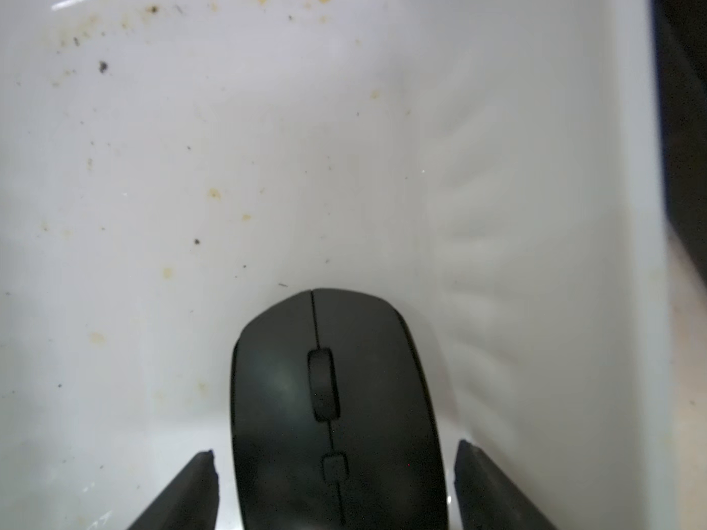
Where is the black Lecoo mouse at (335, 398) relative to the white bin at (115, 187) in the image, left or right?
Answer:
right
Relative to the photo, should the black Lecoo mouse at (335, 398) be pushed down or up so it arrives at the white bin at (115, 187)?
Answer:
up
